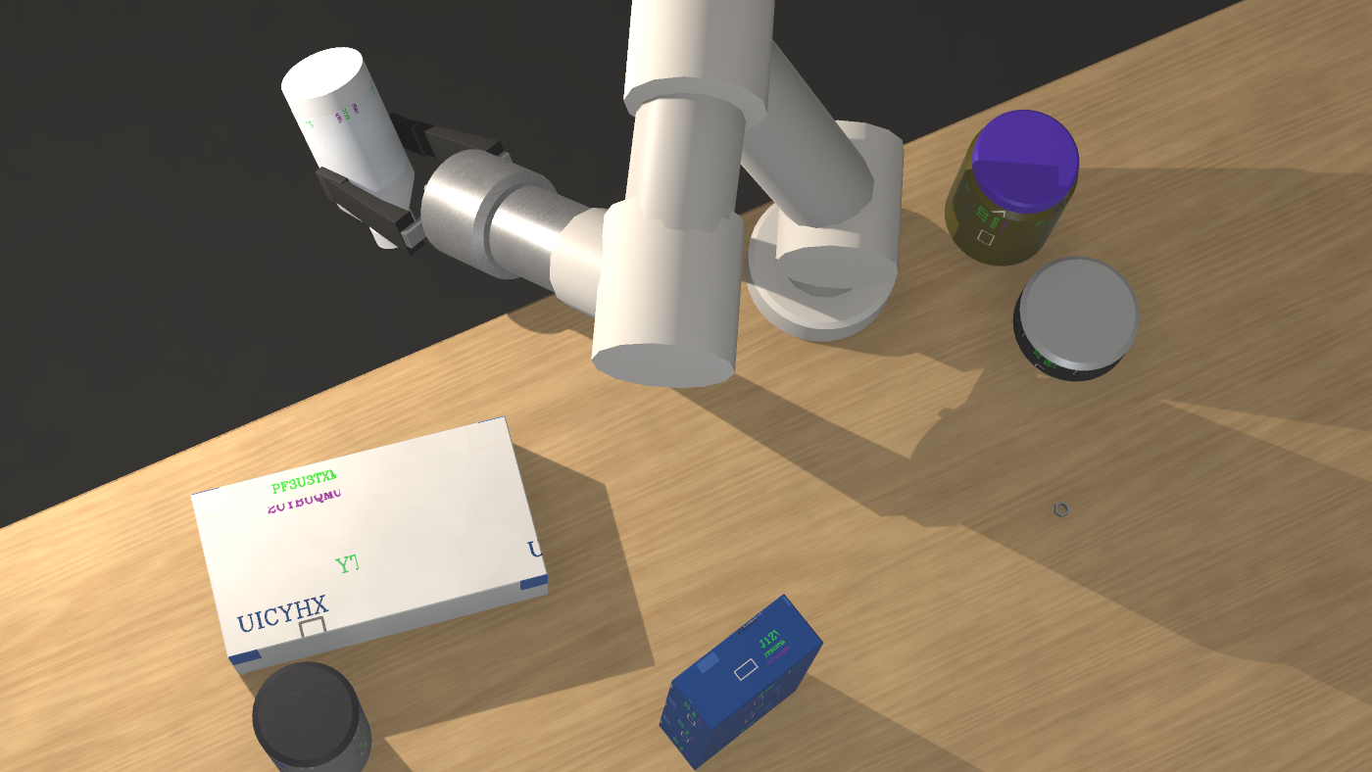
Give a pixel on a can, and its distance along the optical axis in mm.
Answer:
(1076, 318), 1687 mm

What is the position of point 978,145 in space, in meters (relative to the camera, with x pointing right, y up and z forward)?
(0.198, 0.163, 1.635)

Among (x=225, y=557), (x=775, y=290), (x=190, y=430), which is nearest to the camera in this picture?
(x=225, y=557)

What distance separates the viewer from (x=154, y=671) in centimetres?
161.3

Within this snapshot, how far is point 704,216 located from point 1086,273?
0.448m

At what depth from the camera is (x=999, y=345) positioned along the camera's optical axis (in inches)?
67.54

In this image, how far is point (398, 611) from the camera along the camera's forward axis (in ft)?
5.159

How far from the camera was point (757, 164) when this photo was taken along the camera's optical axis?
1.462 meters

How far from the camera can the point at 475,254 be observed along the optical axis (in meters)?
1.448

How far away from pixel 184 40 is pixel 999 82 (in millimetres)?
821

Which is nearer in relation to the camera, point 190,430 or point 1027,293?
point 1027,293

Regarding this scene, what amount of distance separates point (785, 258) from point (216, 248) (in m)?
0.936

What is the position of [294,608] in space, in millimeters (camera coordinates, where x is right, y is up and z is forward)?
(-255, -145, 1569)

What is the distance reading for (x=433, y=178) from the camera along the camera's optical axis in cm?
147.2

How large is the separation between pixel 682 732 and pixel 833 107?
1.025 m

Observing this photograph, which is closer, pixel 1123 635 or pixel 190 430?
pixel 1123 635

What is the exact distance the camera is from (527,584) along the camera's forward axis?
5.237 ft

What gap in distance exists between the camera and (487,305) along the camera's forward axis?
7.708 ft
